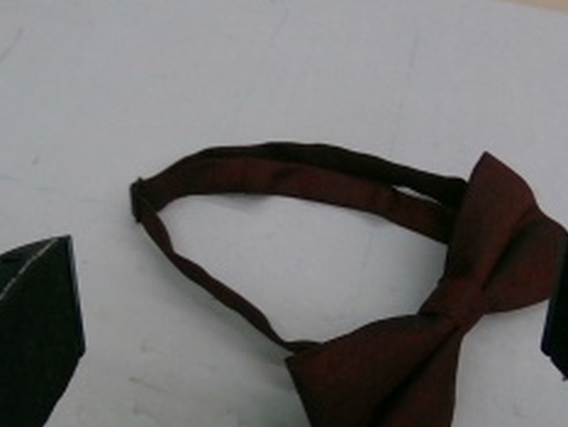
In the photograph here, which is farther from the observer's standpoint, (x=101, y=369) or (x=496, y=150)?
(x=496, y=150)

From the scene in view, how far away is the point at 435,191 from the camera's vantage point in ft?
0.724

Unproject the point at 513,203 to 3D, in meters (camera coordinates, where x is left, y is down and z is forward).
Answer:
(-0.083, -0.003, 0.198)

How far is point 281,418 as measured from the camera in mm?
167

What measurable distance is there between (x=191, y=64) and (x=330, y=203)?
0.109 metres

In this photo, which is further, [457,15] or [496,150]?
[457,15]

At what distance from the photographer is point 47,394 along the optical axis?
3.13 inches

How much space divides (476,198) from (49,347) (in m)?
0.161

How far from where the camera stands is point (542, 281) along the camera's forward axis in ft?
0.634

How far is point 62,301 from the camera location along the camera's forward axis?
0.086 m

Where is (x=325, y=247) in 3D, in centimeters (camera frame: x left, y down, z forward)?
(-1.6, 1.3, 20.7)

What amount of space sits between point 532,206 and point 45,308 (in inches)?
7.07

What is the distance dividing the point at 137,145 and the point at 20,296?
16.9 cm

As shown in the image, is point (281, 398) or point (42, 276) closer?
point (42, 276)

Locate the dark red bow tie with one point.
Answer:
(420,359)

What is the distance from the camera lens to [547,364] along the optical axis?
7.20 inches

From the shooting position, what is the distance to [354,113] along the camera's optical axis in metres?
0.253

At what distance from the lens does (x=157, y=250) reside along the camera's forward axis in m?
0.203
